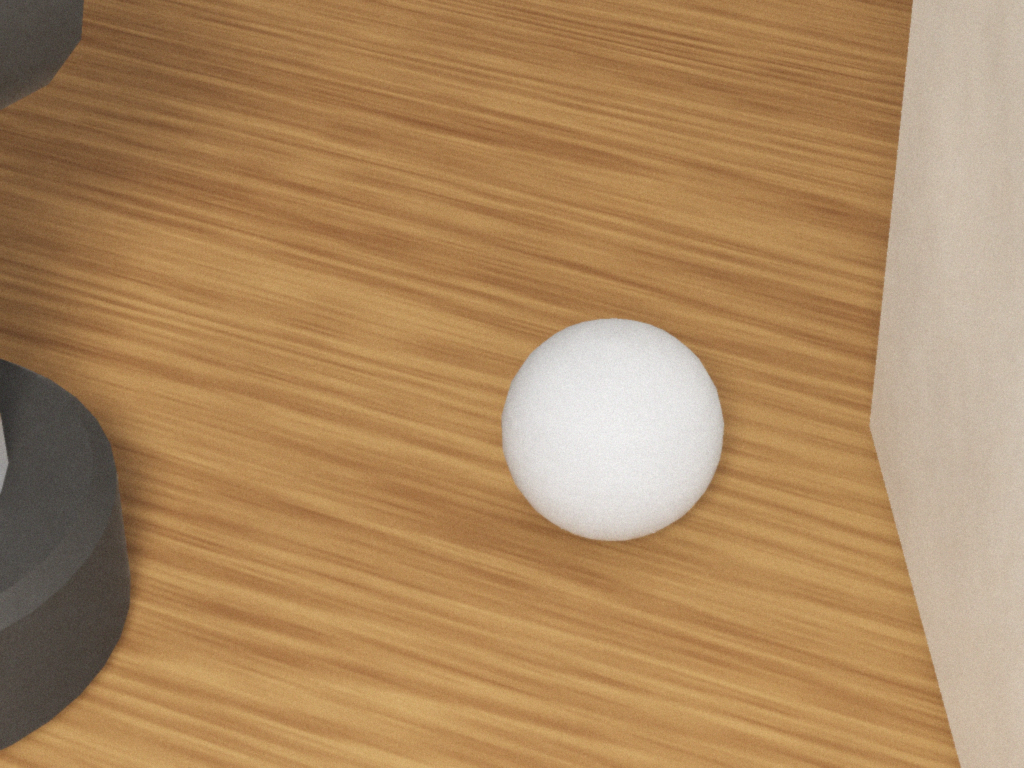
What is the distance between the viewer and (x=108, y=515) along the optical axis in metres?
0.468

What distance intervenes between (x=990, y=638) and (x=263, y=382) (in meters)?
0.186

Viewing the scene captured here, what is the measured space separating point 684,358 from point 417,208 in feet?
0.425

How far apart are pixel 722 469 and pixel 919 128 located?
0.091m

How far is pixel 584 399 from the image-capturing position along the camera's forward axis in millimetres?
482

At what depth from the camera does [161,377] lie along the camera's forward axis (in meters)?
0.552

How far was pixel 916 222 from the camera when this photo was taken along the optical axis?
0.477m

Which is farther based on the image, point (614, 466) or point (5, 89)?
point (614, 466)

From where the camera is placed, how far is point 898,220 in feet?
1.621

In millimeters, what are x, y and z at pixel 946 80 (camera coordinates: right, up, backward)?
(76, 53, -446)

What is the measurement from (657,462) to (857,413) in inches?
2.94

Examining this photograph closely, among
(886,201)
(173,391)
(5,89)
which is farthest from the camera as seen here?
(886,201)

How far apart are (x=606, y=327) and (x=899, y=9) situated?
8.70 inches

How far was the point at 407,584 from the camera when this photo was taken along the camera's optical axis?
49.9cm

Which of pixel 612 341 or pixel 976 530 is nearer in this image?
pixel 976 530

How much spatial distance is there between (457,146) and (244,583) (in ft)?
0.535

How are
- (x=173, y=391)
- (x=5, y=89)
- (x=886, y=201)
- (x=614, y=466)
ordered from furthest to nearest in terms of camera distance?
1. (x=886, y=201)
2. (x=173, y=391)
3. (x=614, y=466)
4. (x=5, y=89)

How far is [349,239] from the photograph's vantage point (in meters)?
0.593

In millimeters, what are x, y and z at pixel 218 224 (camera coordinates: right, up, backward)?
(-69, 37, -598)

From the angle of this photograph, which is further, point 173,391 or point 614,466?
point 173,391

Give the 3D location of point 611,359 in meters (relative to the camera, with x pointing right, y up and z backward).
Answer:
(0.019, 0.005, -0.485)

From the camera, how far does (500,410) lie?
0.542 meters

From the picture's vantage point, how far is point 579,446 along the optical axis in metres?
0.481
